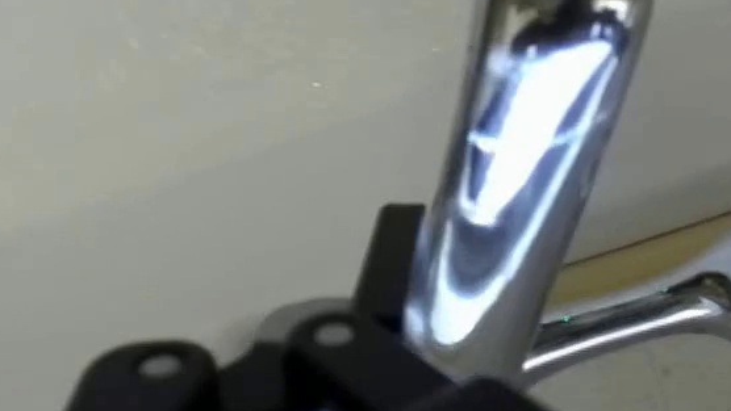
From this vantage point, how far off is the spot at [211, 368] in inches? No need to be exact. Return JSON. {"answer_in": 4}
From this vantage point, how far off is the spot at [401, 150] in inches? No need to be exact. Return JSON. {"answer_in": 20}
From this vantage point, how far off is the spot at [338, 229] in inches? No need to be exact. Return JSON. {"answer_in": 18}
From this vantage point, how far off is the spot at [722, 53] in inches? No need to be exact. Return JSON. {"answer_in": 19}
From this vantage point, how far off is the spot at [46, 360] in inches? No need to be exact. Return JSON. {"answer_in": 19}
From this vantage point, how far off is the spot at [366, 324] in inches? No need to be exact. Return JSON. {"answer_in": 5}
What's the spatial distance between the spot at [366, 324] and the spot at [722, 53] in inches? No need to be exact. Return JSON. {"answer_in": 16}
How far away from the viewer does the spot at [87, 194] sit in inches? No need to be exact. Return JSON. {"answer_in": 23}
